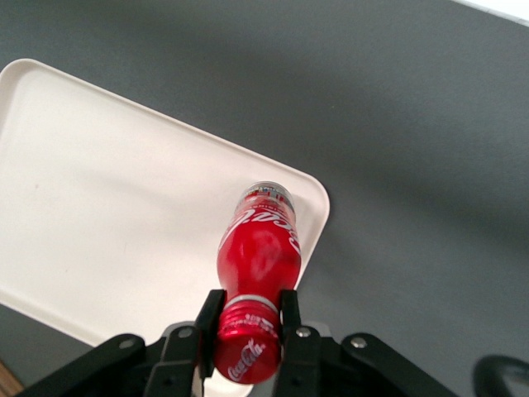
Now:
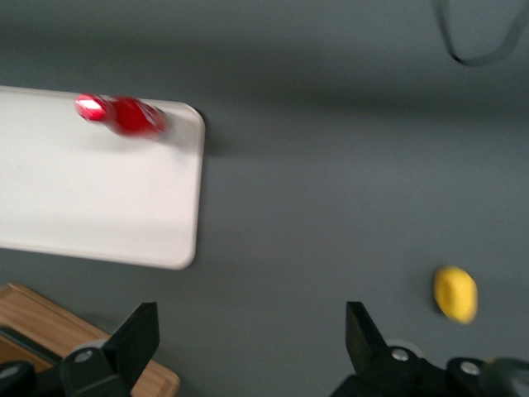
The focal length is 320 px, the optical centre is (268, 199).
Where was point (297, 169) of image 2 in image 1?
[453, 323]
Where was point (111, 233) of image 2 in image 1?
[147, 326]
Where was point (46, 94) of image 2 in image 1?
[119, 101]
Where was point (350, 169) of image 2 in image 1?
out of view
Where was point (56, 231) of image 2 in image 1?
[70, 298]
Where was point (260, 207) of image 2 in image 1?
hidden
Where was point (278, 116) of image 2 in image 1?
[451, 239]
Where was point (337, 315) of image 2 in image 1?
out of view
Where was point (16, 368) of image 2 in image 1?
on the gripper
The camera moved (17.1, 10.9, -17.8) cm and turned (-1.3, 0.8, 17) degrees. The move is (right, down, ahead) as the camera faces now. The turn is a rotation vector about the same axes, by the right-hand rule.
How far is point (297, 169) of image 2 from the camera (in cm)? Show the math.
Same point in image 1: (453, 323)
Lens distortion: small
Without the rotation = (453, 323) rotated by (1.3, -0.8, -17) degrees = (473, 256)
Parallax in x = 473 − 297 = 176 px
Pixels from centre = 473 − 268 = 205 px
Depth = (focal length × move right − pixels from centre × move ahead) ÷ parallax = (320 × 17.1 − 205 × (-17.8)) ÷ 176 = (5472 − (-3649)) ÷ 176 = 9121 ÷ 176 = 51.8 cm
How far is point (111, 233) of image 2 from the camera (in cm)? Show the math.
Same point in image 1: (147, 326)
Lens distortion: small
Without the rotation = (147, 326) rotated by (1.3, -0.8, -17) degrees = (184, 349)
Parallax in y = 349 − 233 = 116 px
Pixels from centre = 349 − 199 = 150 px
Depth = (focal length × move down − pixels from centre × move ahead) ÷ parallax = (320 × 10.9 − 150 × (-17.8)) ÷ 116 = (3488 − (-2670)) ÷ 116 = 6158 ÷ 116 = 53.1 cm
